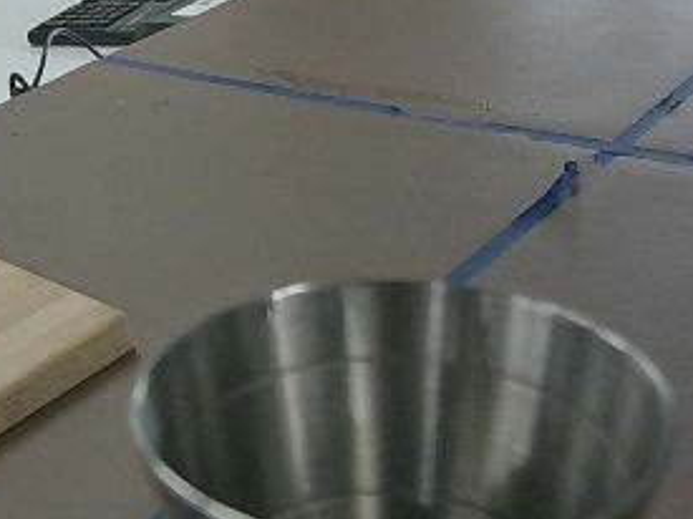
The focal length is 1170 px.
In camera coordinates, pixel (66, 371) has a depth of forty-five centimetres.
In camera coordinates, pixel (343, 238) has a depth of fifty-three centimetres.
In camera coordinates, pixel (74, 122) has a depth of seventy-two centimetres.
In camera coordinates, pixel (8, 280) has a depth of fifty centimetres.
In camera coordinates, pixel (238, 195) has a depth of fifty-nine centimetres.
